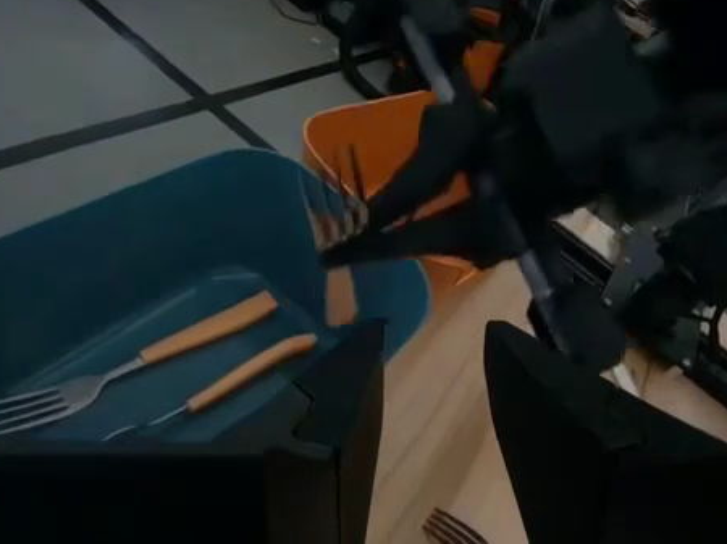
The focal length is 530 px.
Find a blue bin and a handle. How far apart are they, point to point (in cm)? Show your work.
Blue bin: pixel (25, 315), depth ≈ 29.0 cm
Handle: pixel (301, 343), depth ≈ 41.9 cm
Difference across the image ≈ 13.6 cm
Depth difference = 41.9 − 29.0 = 12.9 cm
Distance = √(difference across the image² + depth difference²) = √(13.6² + 12.9²) = 18.7 cm
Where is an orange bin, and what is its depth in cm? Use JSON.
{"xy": [377, 125], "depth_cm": 51.6}
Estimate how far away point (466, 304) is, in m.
0.535
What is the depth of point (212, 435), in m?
0.349
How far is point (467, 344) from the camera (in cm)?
50.0
